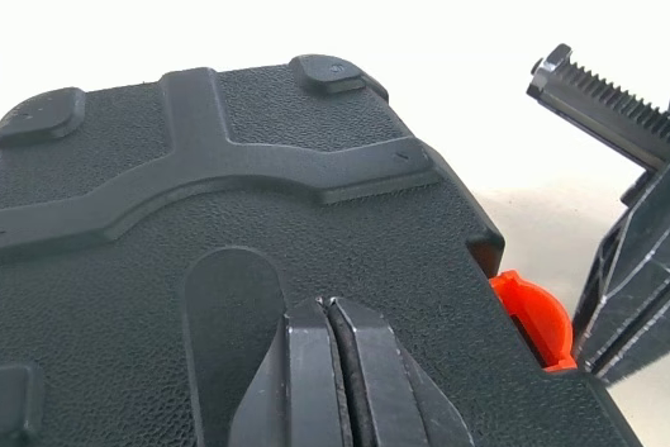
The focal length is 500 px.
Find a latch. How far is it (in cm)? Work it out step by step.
Location: (533, 318)
Endpoints: (510, 270), (573, 368)
Apparent span = sqrt((573 - 510)^2 + (368 - 270)^2) = 117 px
Real span ≈ 2.5 cm
Distance = focal length * real span / apparent span = 500 * 2.5 / 117 = 10.7 cm
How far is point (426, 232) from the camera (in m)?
0.12
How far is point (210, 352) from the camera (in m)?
0.10
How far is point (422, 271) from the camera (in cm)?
11.2
